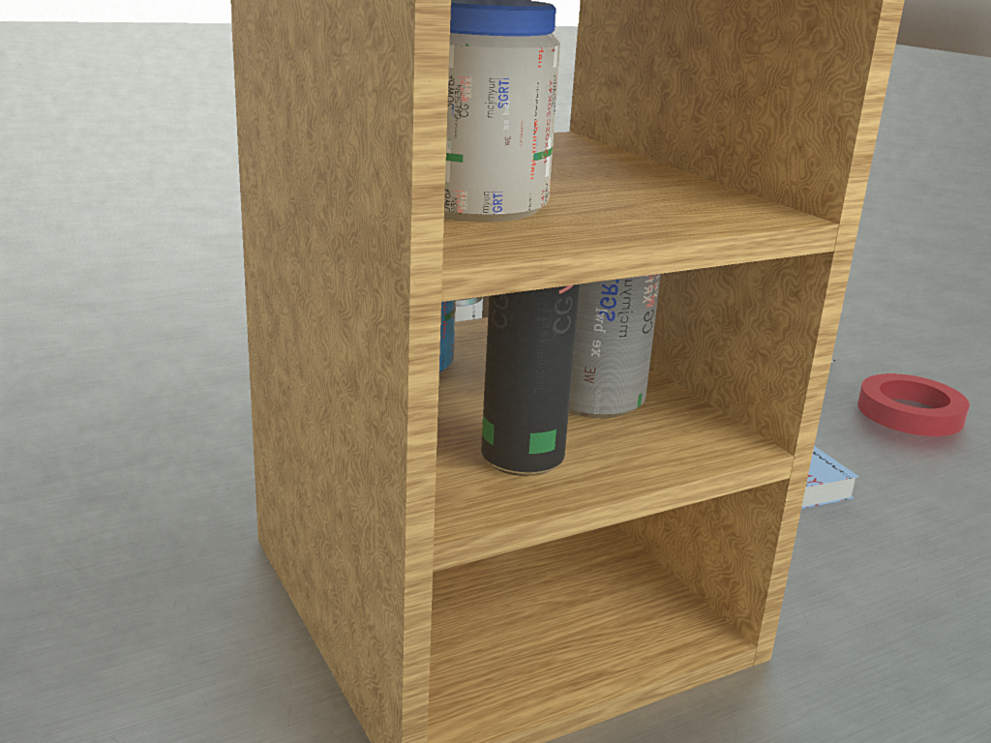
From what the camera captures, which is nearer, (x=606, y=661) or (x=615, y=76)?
(x=606, y=661)

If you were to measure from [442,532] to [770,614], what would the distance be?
289mm

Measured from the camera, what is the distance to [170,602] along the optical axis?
2.483 ft

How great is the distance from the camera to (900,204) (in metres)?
2.107

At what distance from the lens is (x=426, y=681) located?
1.877ft

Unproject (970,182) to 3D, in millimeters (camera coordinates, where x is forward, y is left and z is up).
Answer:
(2357, -1122, 447)

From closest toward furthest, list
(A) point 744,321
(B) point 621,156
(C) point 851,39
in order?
(C) point 851,39 < (A) point 744,321 < (B) point 621,156

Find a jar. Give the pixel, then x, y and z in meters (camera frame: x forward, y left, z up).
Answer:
[500,108], at (0.527, -0.003, 0.139)

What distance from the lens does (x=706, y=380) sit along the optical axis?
723 mm

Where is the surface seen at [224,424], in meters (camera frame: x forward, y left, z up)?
(1.029, 0.280, -0.054)

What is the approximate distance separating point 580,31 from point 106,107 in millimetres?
2219

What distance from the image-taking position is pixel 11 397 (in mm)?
1060

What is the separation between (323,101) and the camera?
1.759 feet

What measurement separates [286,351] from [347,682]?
22.5cm

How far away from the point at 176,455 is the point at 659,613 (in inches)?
19.41

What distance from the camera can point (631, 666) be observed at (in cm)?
69.2

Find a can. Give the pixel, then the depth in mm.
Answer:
(528, 378), 581 mm

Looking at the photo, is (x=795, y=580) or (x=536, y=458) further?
(x=795, y=580)

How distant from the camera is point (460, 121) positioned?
529 mm
